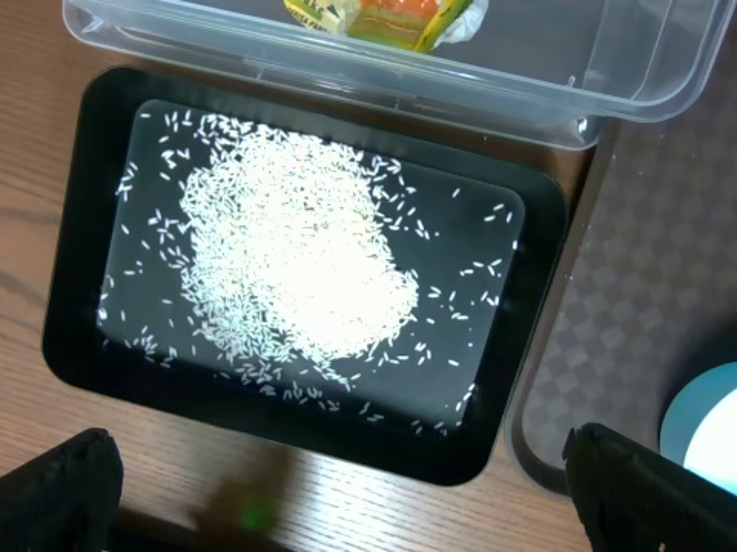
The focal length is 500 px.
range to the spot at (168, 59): 29.4 cm.
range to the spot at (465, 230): 30.8 cm.
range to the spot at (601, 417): 32.6 cm.
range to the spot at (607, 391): 32.3 cm.
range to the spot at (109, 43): 29.3 cm.
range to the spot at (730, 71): 29.8 cm.
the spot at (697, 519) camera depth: 6.5 cm.
